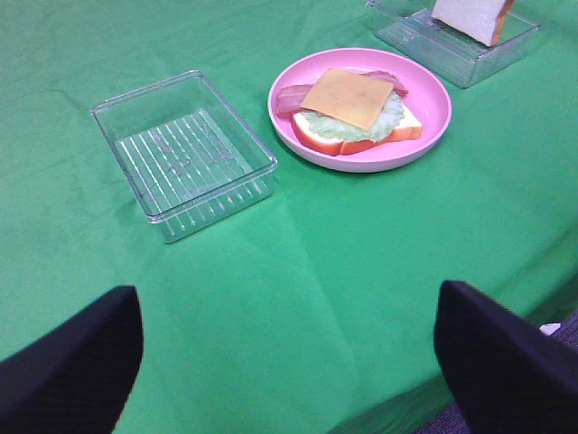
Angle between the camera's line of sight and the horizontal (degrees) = 52
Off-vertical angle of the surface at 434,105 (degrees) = 42
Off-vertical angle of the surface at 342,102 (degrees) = 86
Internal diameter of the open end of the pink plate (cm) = 19.5
